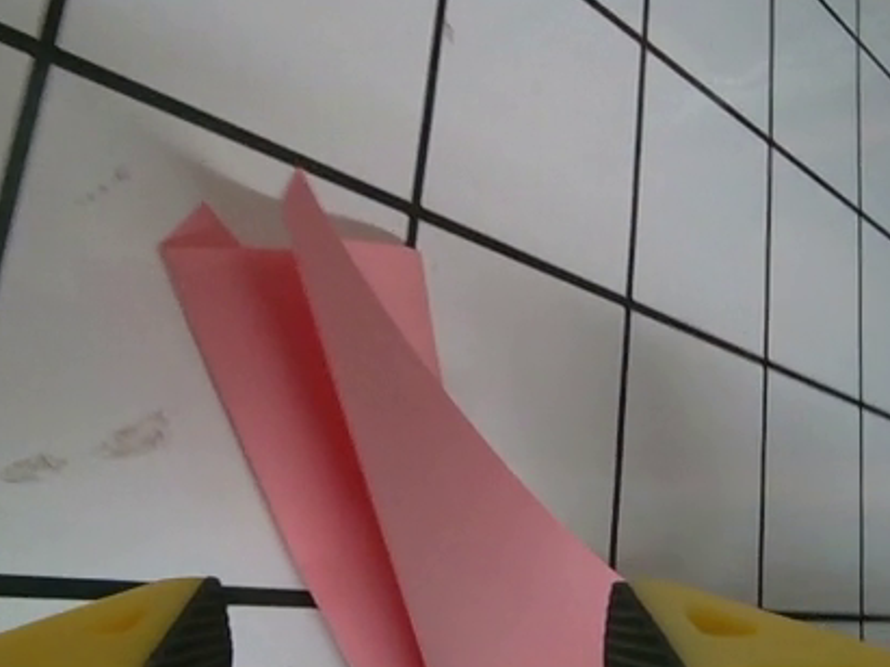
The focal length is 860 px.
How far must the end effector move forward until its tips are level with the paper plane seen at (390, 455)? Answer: 8.6 centimetres from the fingertips.
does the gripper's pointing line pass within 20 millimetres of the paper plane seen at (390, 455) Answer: No
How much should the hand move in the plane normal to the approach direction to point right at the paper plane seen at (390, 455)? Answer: Go 0.5 centimetres left and 4.1 centimetres down.
